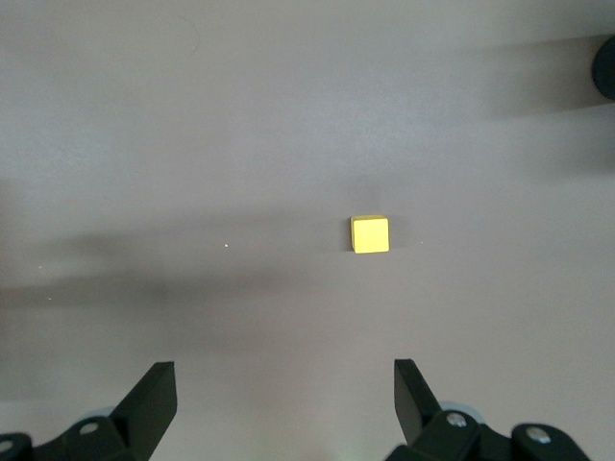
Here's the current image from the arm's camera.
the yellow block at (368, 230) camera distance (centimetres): 54.3
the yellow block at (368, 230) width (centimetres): 5.2
